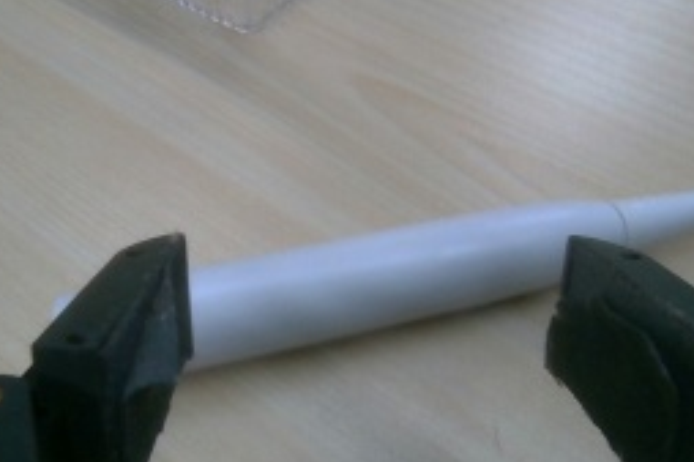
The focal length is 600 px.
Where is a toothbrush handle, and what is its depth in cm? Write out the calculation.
Position in the image: (288, 299)
Opposite edges: (392, 230), (411, 318)
Span in pixels = √((411 - 392)² + (318 - 230)²) = 90 px
Actual span ≈ 2.3 cm
Distance from the camera = focal length × actual span / span in pixels = 600 × 2.3 / 90 = 15.3 cm
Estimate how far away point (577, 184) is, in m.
0.190
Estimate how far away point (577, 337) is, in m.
0.091
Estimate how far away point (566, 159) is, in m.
0.196
